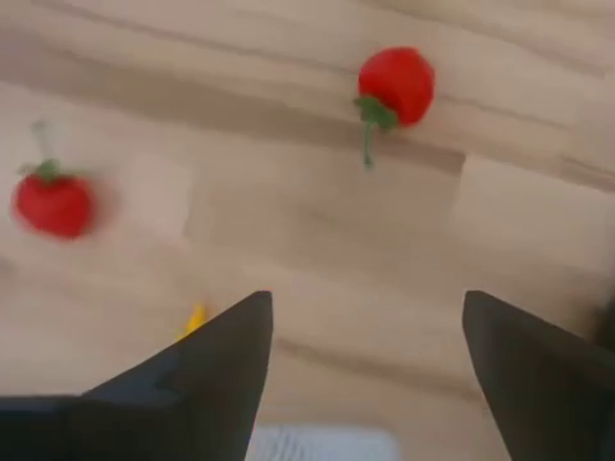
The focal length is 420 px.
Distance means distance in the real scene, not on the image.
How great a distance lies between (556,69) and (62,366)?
1.160 feet

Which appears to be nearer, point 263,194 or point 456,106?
point 456,106

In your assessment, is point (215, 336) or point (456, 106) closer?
point (215, 336)

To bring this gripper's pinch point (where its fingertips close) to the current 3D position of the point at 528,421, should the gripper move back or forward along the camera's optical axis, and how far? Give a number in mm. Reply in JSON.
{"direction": "back", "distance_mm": 32}

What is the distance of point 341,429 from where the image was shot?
0.263 meters

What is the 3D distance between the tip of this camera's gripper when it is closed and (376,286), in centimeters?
14.2

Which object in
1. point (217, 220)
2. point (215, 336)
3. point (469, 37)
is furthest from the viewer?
point (217, 220)

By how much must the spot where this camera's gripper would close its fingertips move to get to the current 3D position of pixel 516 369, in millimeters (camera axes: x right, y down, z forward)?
(24, 8, -29)

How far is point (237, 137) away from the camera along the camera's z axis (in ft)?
0.812

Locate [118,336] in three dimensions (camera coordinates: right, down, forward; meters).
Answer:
(-0.121, 0.068, 0.276)

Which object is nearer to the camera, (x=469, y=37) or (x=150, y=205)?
(x=469, y=37)

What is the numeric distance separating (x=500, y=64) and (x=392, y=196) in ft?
0.304

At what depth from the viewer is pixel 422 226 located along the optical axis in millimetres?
239

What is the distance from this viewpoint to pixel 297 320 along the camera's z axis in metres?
0.258

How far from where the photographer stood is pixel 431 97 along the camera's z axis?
0.208 meters

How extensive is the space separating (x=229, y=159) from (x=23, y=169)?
132 millimetres

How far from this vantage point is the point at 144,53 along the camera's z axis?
248mm

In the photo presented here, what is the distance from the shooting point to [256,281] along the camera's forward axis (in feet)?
0.846

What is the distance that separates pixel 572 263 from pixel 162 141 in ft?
0.824

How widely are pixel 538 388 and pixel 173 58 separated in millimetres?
247

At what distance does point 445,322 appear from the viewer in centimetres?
24.5

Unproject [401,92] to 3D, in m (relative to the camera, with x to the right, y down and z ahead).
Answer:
(0.046, -0.067, 0.200)

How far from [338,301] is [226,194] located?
0.094m

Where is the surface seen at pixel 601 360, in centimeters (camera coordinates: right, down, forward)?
(4.9, 2.2, 6.5)

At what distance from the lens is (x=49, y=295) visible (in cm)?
27.8

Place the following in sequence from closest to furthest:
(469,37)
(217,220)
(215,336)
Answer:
(215,336) → (469,37) → (217,220)

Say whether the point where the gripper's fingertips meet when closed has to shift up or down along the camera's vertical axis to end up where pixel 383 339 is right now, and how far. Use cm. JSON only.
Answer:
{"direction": "down", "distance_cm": 4.8}
